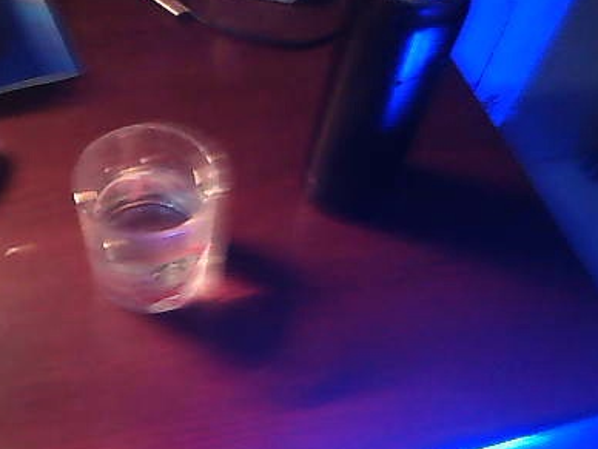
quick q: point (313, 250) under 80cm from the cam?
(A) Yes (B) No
A
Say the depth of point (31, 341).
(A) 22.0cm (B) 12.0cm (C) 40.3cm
C
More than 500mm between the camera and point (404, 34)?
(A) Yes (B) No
B
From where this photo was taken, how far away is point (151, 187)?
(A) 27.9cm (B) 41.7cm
B
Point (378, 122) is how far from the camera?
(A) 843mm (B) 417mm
B
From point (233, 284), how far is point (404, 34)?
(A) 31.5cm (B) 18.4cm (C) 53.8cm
B
